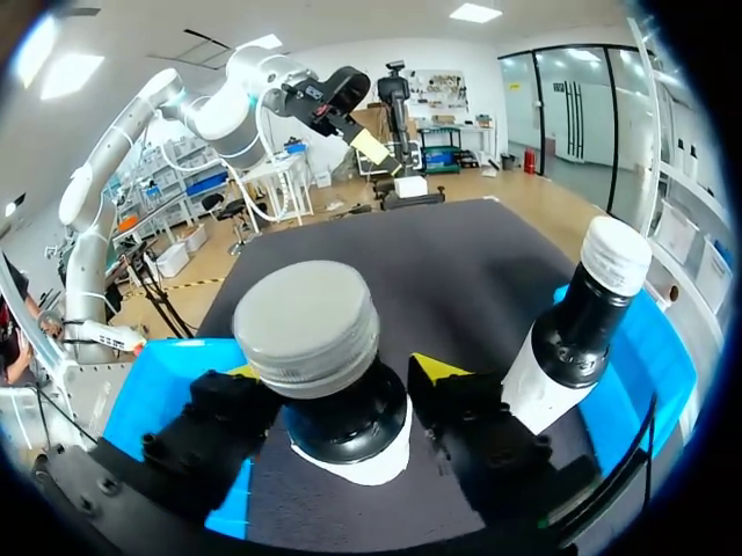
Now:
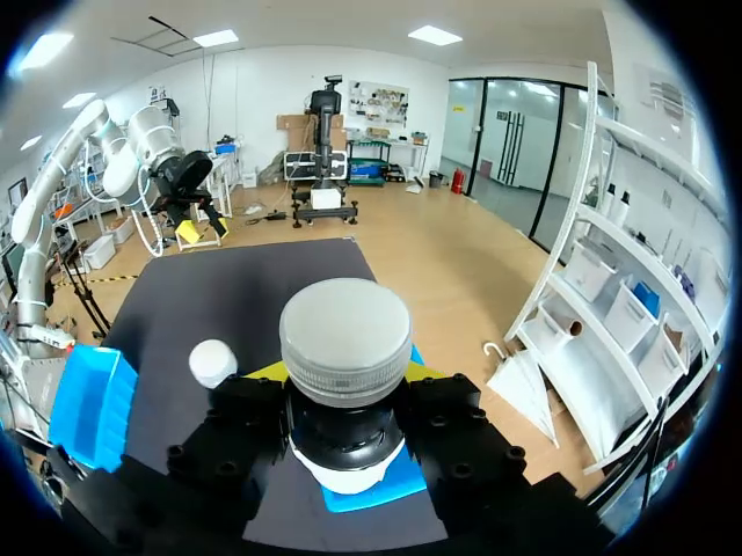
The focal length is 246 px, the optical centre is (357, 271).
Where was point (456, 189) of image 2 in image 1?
[529, 169]
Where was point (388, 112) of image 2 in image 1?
[449, 98]
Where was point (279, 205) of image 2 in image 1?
[362, 199]
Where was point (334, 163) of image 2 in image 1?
[411, 152]
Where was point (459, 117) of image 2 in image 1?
[517, 95]
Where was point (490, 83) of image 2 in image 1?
[538, 56]
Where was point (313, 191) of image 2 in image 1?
[397, 180]
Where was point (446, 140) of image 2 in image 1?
[510, 120]
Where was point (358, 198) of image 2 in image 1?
[442, 184]
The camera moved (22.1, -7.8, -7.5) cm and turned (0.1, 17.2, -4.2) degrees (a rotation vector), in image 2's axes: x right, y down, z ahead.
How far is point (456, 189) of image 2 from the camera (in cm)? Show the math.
Match in image 1: (529, 169)
Lens distortion: too large to triangulate
Depth ≈ 404.1 cm
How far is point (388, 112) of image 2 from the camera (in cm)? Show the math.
Match in image 1: (449, 98)
Lens distortion: too large to triangulate
Depth ≈ 378.5 cm
